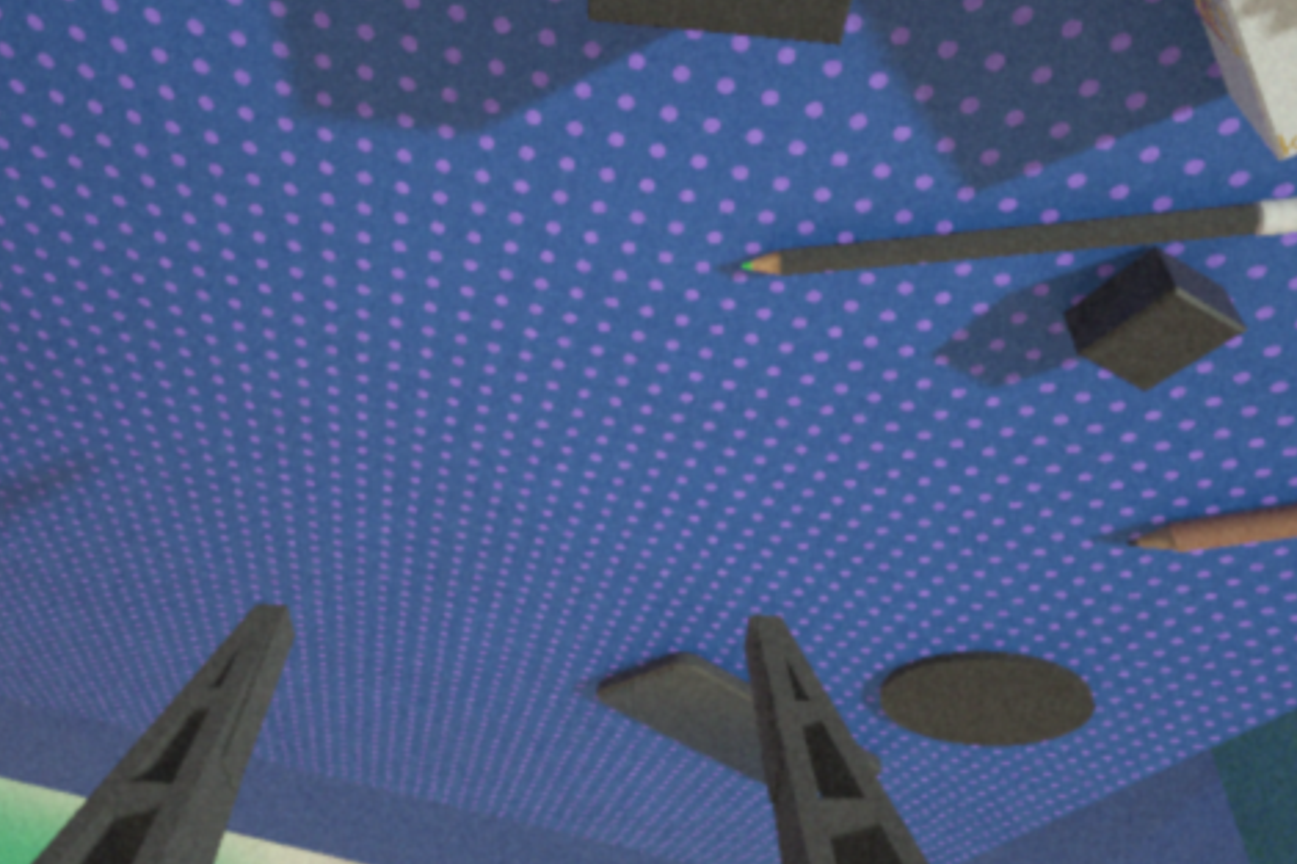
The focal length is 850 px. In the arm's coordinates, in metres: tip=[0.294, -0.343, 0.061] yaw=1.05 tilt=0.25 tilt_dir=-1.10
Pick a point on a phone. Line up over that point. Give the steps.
Phone: pixel (696, 708)
Spot straight below the gripper: (629, 153)
Error right in the picture: about 0.047 m
Error up in the picture: about -0.296 m
Picture right, in the arm's axes = (cos(yaw), sin(yaw)) = (cos(1.05), sin(1.05)) = (0.498, 0.867)
Picture up, in the arm's axes = (-sin(yaw), cos(yaw)) = (-0.867, 0.498)
Move = error right * picture right + error up * picture up = 0.047 * (0.498, 0.867) + (-0.296) * (-0.867, 0.498) = (0.280, -0.107) m
New position = tip + move = (0.294, -0.343) + (0.280, -0.107) = (0.574, -0.450) m
Distance to move = sqrt(0.280^2 + (-0.107)^2) = 0.300 m
Lined up to begin with (within 0.02 m)? 0.300 >= 0.02, so no
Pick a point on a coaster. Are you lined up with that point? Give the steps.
Coaster: pixel (986, 699)
Spot straight below the gripper: (629, 153)
Error right in the picture: about 0.166 m
Error up in the picture: about -0.249 m
Picture right, in the arm's axes = (cos(yaw), sin(yaw)) = (cos(1.05), sin(1.05)) = (0.498, 0.867)
Picture up, in the arm's axes = (-sin(yaw), cos(yaw)) = (-0.867, 0.498)
Move = error right * picture right + error up * picture up = 0.166 * (0.498, 0.867) + (-0.249) * (-0.867, 0.498) = (0.299, 0.020) m
New position = tip + move = (0.294, -0.343) + (0.299, 0.020) = (0.593, -0.323) m
Distance to move = sqrt(0.299^2 + 0.020^2) = 0.300 m
Lined up (within 0.02 m)? 0.300 >= 0.02, so no
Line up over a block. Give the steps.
Block: pixel (1152, 321)
Spot straight below the gripper: (629, 153)
Error right in the picture: about 0.126 m
Error up in the picture: about -0.020 m
Picture right, in the arm's axes = (cos(yaw), sin(yaw)) = (cos(1.05), sin(1.05)) = (0.498, 0.867)
Picture up, in the arm's axes = (-sin(yaw), cos(yaw)) = (-0.867, 0.498)
Move = error right * picture right + error up * picture up = 0.126 * (0.498, 0.867) + (-0.020) * (-0.867, 0.498) = (0.080, 0.099) m
New position = tip + move = (0.294, -0.343) + (0.080, 0.099) = (0.374, -0.244) m
Distance to move = sqrt(0.080^2 + 0.099^2) = 0.127 m
Lined up to begin with (within 0.02 m)? 0.127 >= 0.02, so no
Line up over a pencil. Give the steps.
Pencil: pixel (1052, 238)
Spot straight below the gripper: (629, 153)
Error right in the picture: about 0.101 m
Error up in the picture: about -0.007 m
Picture right, in the arm's axes = (cos(yaw), sin(yaw)) = (cos(1.05), sin(1.05)) = (0.498, 0.867)
Picture up, in the arm's axes = (-sin(yaw), cos(yaw)) = (-0.867, 0.498)
Move = error right * picture right + error up * picture up = 0.101 * (0.498, 0.867) + (-0.007) * (-0.867, 0.498) = (0.056, 0.084) m
New position = tip + move = (0.294, -0.343) + (0.056, 0.084) = (0.350, -0.259) m
Distance to move = sqrt(0.056^2 + 0.084^2) = 0.101 m
Lined up to begin with (within 0.02 m)? 0.101 >= 0.02, so no
